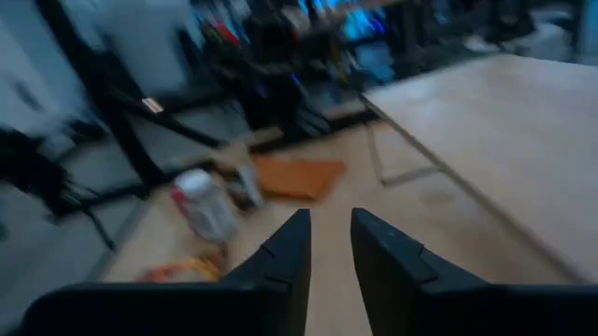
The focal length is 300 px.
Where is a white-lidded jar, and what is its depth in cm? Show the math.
Position in the image: (206, 205)
Opposite edges: (190, 170), (223, 241)
Size in pixels = sqrt((223 - 190)**2 + (241 - 170)**2) = 78 px
True size ~ 11.6 cm
Distance = focal length * true size / size in pixels = 300 * 11.6 / 78 = 44.6 cm
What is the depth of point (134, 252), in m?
0.509
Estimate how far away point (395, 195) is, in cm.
44.2
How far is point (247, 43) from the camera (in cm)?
53.3
